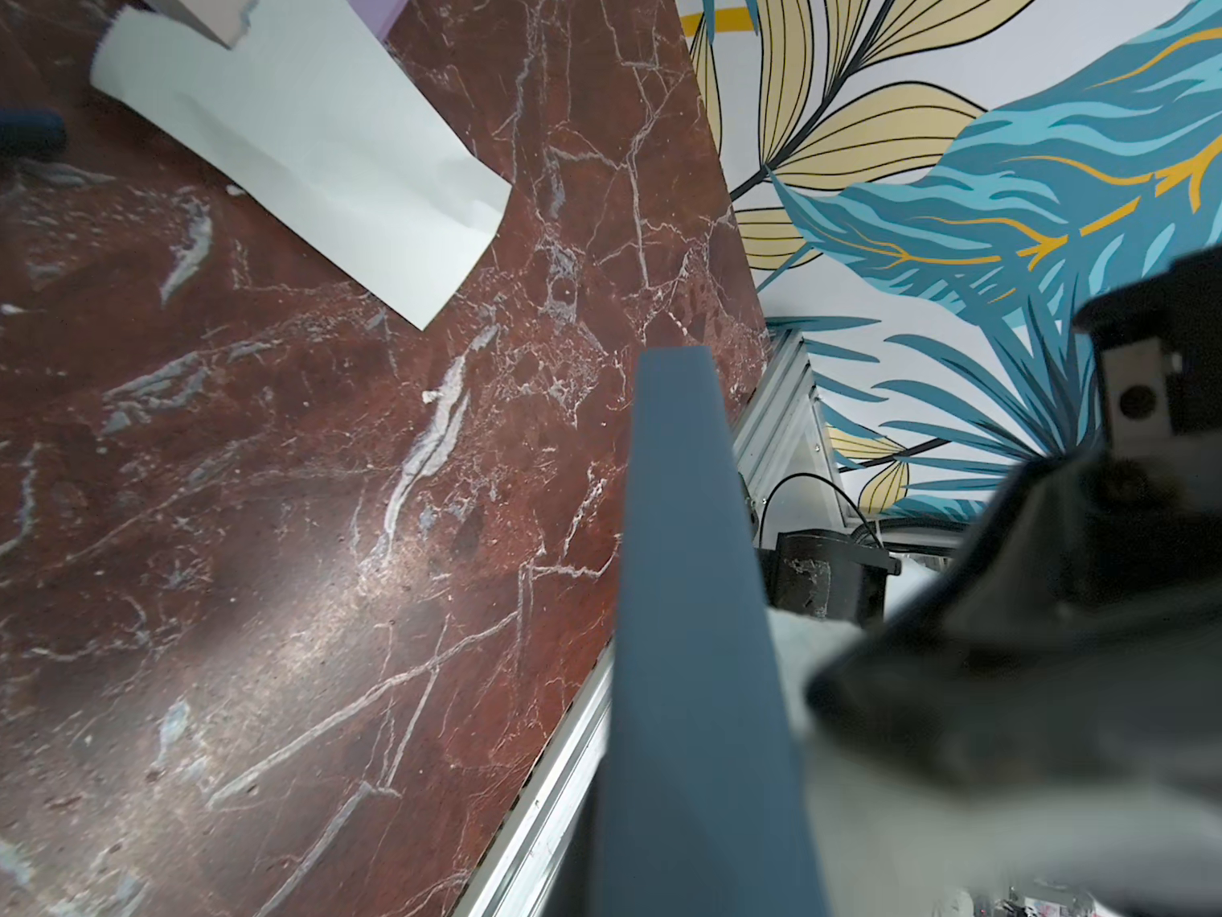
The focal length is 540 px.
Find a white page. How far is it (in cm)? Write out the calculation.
Position in the image: (304, 111)
Opposite edges: (254, 197), (374, 37)
Apparent size = sqrt((374 - 254)^2 + (197 - 37)^2) = 200 px
Physical size: about 8.2 cm
Distance from the camera = focal length * physical size / apparent size = 540 * 8.2 / 200 = 22.1 cm
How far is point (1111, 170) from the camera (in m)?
0.413
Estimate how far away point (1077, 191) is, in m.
0.430
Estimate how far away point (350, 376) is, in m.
0.235
